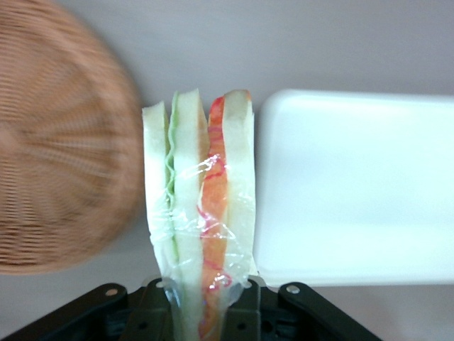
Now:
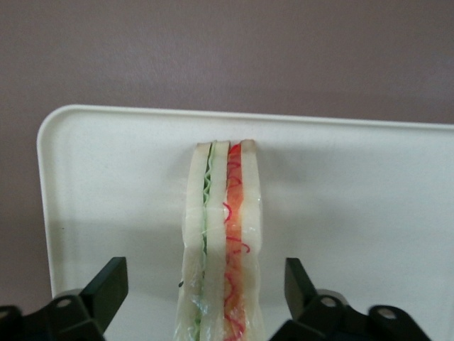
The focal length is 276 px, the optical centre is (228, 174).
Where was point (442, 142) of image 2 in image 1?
out of view
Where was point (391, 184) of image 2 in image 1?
out of view
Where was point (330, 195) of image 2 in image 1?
[443, 151]
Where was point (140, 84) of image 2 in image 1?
[337, 77]
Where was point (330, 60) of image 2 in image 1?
out of view
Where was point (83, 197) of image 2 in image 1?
[284, 156]
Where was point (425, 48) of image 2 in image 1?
out of view
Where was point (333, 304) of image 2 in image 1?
on the gripper
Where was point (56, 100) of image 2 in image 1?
[276, 88]
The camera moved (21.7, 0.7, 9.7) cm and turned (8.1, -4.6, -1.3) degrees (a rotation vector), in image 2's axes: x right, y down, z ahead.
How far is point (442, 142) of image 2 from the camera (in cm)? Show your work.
Same point in image 1: out of view, so can't triangulate
Estimated depth ≈ 22.0 cm
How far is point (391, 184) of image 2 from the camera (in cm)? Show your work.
Same point in image 1: out of view, so can't triangulate
Estimated depth ≈ 22.7 cm
